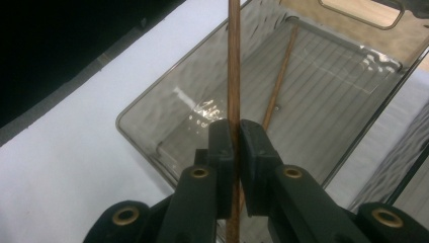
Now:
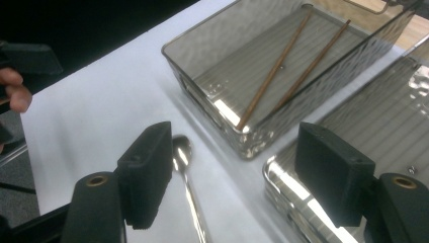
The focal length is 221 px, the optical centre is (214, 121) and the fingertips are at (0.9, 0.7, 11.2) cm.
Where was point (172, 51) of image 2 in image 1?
[131, 118]
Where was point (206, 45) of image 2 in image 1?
[177, 95]
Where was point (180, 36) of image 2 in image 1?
[140, 98]
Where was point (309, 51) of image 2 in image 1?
[306, 81]
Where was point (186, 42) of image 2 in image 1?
[150, 101]
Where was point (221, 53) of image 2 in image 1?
[197, 97]
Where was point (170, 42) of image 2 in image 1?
[127, 108]
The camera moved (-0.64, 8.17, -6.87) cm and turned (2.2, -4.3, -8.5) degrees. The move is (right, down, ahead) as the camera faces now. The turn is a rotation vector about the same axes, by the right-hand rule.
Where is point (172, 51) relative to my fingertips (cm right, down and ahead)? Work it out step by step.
In image 1: (131, 118)
Lens distortion: small
With the camera's turn undone = (131, 118) rotated by (-2.2, 4.3, 8.5) degrees = (150, 116)
Disparity in y = 116 − 51 = 65 px
Pixels from centre = 116 − 121 = -5 px
Depth = (focal length × move down − pixels from centre × move ahead) / disparity = (221 × 8.17 − (-5) × (-6.87)) / 65 = (1805.57 − 34.35) / 65 = 1771.22 / 65 = 27.2 cm
Right of the camera = (x − centre x) × depth / focal length = (172 − 214) × 27.2 / 221 = -5.2 cm
Down from the camera = (y − centre y) × depth / focal length = (51 − 121) × 27.2 / 221 = -8.6 cm
From the fingertips = (right, down, depth) − fingertips = (-5.2, -8.6, 27.2) − (0.9, 0.7, 11.2) = (-6.1, -9.3, 16.0) cm
Is that point where the fingertips would close? no
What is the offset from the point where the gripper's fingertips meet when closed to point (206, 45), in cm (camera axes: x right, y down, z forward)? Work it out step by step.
In image 1: (177, 95)
Lens distortion: small
With the camera's turn undone = (177, 95) rotated by (-2.2, 4.3, 8.5) degrees = (197, 100)
Disparity in y = 100 − 45 = 55 px
Pixels from centre = 100 − 121 = -21 px
Depth = (focal length × move down − pixels from centre × move ahead) / disparity = (221 × 8.17 − (-21) × (-6.87)) / 55 = (1805.57 − 144.27) / 55 = 1661.3 / 55 = 30.2 cm
Right of the camera ≈ -1.0 cm
Down from the camera ≈ -10.5 cm
From the fingertips = (right, down, depth) − fingertips = (-1.0, -10.5, 30.2) − (0.9, 0.7, 11.2) = (-1.9, -11.2, 19.0) cm
Is that point where the fingertips would close? no
